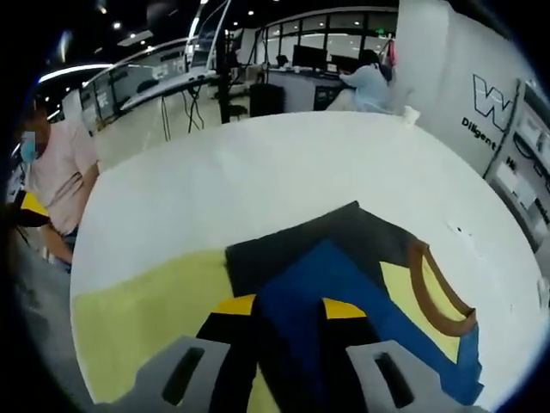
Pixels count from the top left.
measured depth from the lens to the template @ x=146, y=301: 119mm
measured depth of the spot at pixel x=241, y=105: 2755mm
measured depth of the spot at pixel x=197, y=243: 168mm
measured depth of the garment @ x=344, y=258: 160mm
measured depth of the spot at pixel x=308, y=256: 159mm
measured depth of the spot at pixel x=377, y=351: 44mm
